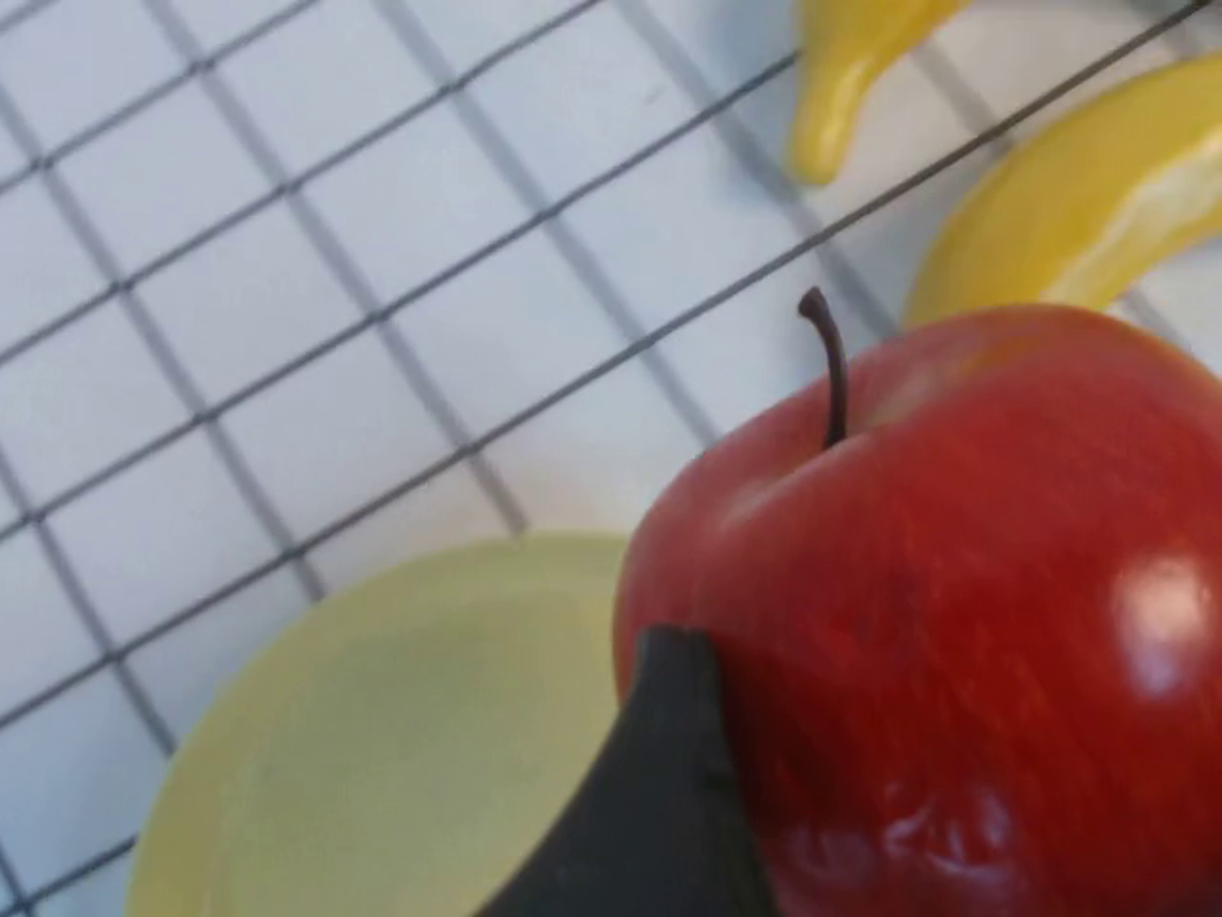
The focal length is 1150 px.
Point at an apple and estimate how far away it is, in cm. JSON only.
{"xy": [957, 597], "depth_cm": 8.7}
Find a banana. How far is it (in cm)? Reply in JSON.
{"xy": [1114, 190], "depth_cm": 22.2}
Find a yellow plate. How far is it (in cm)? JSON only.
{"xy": [392, 755], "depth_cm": 25.5}
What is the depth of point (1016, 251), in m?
0.224
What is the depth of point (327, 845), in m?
0.254
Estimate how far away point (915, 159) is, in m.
0.262
